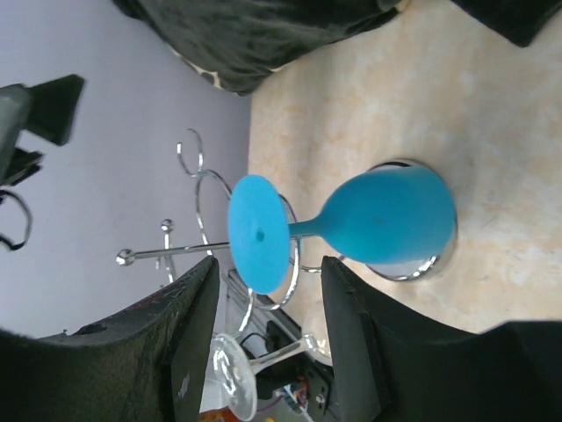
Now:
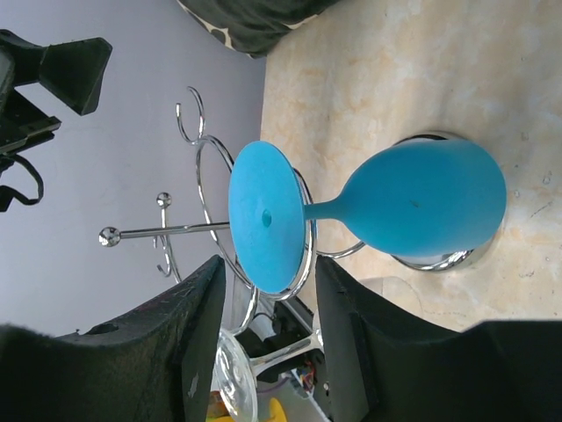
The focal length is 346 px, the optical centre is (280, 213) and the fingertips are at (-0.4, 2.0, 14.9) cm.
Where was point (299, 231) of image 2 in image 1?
[286, 242]
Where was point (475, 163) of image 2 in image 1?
[427, 186]
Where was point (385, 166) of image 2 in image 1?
[357, 189]
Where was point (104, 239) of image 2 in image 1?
[121, 259]
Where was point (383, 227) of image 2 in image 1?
[355, 239]
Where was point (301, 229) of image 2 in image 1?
[287, 240]
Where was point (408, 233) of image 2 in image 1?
[376, 243]
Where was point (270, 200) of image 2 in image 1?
[263, 220]
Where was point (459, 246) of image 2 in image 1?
[420, 254]
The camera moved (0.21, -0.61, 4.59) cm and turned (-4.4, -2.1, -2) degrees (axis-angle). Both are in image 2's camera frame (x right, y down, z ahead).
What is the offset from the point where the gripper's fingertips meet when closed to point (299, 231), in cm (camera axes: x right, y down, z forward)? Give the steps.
Match in image 1: (286, 242)
Lens distortion: small
Without the rotation = (286, 242) rotated by (4.4, 2.1, 2) degrees = (298, 216)
Parallax in y = 216 - 231 = -15 px
Pixels from centre = 216 - 213 = 3 px
Depth = (focal length * move down - pixels from centre * move ahead) / parallax = (346 * (-0.61) - 3 * 4.59) / (-15) = (-211.06 - 13.77) / (-15) = -224.83 / (-15) = 15.0 cm
Right of the camera = (x - centre x) * depth / focal length = (299 - 280) * 15.0 / 346 = 0.8 cm
Down from the camera = (y - centre y) * depth / focal length = (231 - 213) * 15.0 / 346 = 0.8 cm
From the fingertips = (right, down, depth) - fingertips = (0.8, 0.8, 15.0) - (-0.4, 2.0, 14.9) = (1.2, -1.2, 0.1) cm
Between the fingers? maybe
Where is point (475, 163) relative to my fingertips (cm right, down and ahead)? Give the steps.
Match in image 1: (427, 186)
Lens distortion: small
Without the rotation = (427, 186) rotated by (4.4, 2.1, 2) degrees = (445, 164)
Parallax in x = 445 - 475 = -30 px
Pixels from centre = 445 - 280 = 165 px
Depth = (focal length * move right - pixels from centre * move ahead) / parallax = (346 * 0.21 - 165 * 4.59) / (-30) = (72.66 - 757.35) / (-30) = -684.69 / (-30) = 22.8 cm
Right of the camera ~ 13.0 cm
Down from the camera ~ -3.3 cm
From the fingertips = (right, down, depth) - fingertips = (13.0, -3.3, 22.8) - (-0.4, 2.0, 14.9) = (13.4, -5.3, 7.9) cm
Between the fingers? no
